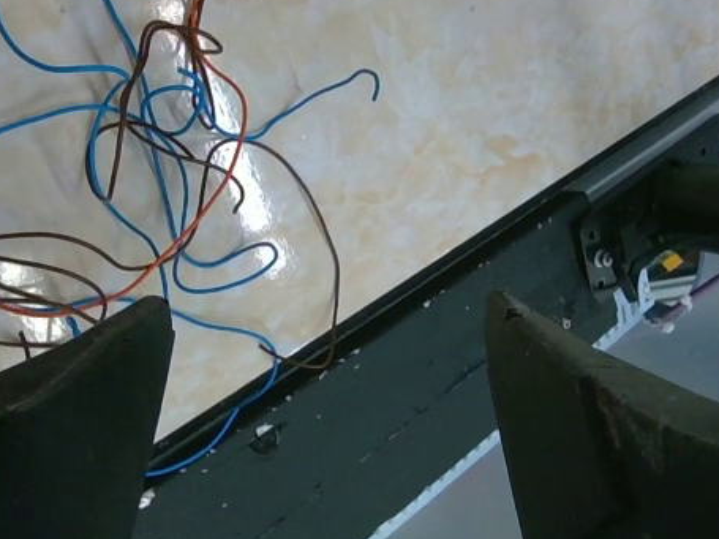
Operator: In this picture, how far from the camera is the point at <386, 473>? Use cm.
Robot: 37.9 centimetres.
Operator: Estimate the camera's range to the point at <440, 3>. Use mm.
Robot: 330 millimetres.
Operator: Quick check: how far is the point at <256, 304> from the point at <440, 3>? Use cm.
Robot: 18.9 centimetres.
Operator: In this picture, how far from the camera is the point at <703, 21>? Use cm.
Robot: 47.3 centimetres.
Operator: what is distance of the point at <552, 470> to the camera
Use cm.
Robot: 10.7 centimetres.
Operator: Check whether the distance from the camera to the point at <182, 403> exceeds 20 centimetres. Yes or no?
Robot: Yes.
